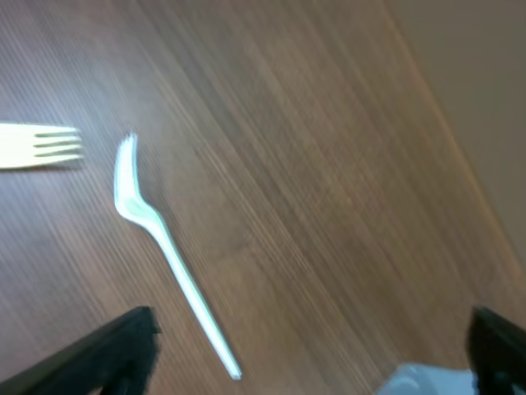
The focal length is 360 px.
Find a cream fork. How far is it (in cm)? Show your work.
Location: (23, 145)
Opposite edges: (23, 123), (23, 169)
Apparent size = 169 - 123 = 46 px
Actual size ≈ 2.8 cm
Depth = focal length × actual size / apparent size = 360 × 2.8 / 46 = 21.9 cm
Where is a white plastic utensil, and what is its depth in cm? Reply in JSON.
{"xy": [175, 264], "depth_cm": 22.9}
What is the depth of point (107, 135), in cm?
22.9
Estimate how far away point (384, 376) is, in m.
0.290
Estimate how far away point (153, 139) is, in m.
0.243
